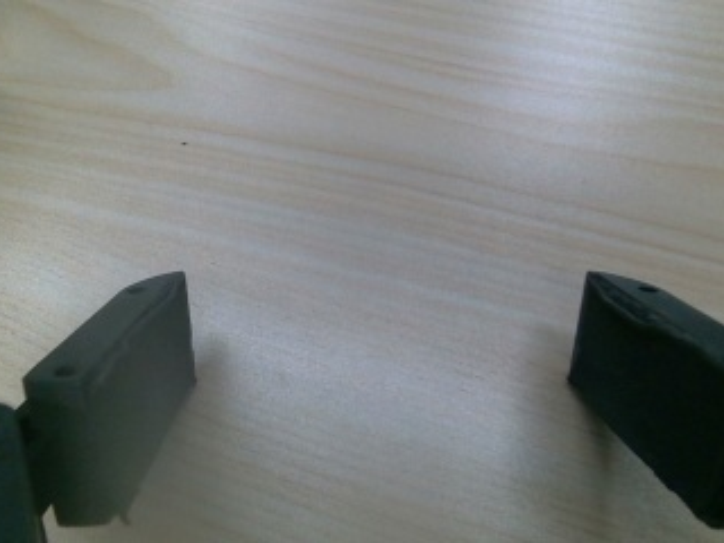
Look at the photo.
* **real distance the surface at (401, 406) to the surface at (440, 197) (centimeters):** 5.5
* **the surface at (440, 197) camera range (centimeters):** 13.0
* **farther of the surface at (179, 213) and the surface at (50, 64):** surface at (50, 64)
